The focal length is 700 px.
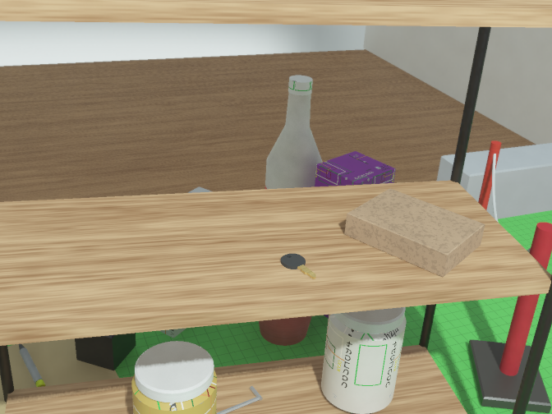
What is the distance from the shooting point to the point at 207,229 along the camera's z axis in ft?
2.109

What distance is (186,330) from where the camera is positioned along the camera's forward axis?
2.959ft

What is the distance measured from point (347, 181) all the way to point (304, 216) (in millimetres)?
178

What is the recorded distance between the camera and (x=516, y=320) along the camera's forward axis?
0.801m

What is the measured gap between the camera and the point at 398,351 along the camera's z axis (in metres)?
0.739

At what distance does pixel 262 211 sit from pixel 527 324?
0.352 m

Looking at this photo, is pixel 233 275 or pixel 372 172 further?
pixel 372 172

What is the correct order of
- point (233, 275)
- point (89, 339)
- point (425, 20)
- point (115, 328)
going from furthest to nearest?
point (89, 339)
point (233, 275)
point (115, 328)
point (425, 20)

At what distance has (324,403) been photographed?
77.6 cm

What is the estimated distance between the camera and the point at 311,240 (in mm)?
636

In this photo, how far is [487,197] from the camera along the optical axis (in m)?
1.049

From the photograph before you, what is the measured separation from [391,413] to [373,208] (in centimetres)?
26.0

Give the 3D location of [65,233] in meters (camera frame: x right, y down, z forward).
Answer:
(-0.186, 0.024, 0.623)

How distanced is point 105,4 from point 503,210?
4.852ft

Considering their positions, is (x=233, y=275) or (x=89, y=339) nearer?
(x=233, y=275)

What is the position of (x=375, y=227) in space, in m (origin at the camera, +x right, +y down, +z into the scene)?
(0.089, 0.018, 0.620)

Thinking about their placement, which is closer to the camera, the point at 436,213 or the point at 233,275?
the point at 233,275

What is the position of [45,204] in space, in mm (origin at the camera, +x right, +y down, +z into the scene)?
(-219, -3, 669)

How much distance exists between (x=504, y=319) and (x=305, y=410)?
0.350 meters

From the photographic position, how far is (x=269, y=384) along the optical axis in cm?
80.0

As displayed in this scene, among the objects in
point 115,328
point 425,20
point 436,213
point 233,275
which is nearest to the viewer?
point 425,20

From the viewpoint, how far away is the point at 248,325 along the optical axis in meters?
0.917

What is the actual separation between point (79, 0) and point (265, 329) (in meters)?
0.557
